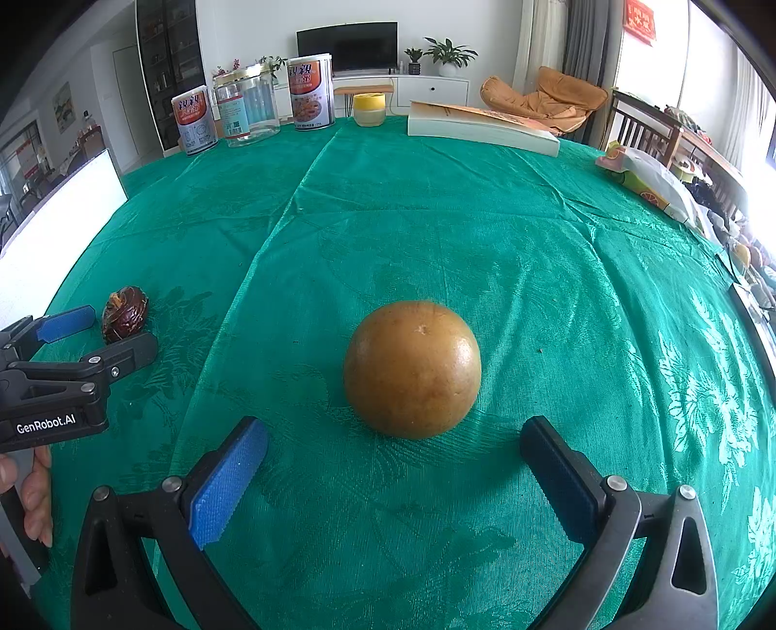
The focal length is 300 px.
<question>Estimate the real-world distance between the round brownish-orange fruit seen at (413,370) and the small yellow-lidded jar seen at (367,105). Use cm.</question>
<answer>40.5 cm.</answer>
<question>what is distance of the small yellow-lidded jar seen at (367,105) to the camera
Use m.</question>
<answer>0.323 m.</answer>
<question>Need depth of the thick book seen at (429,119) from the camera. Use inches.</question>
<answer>11.8 in.</answer>
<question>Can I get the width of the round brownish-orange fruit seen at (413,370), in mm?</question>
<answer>44 mm.</answer>
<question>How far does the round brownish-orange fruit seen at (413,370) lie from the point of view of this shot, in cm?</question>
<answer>8.4 cm.</answer>
